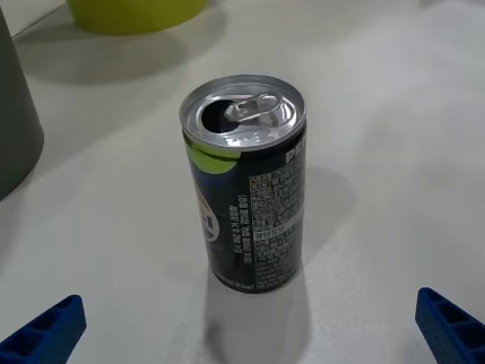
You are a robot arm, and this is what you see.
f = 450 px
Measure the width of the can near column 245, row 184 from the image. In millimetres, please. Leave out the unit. 49
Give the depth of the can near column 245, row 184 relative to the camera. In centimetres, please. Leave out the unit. 17.9
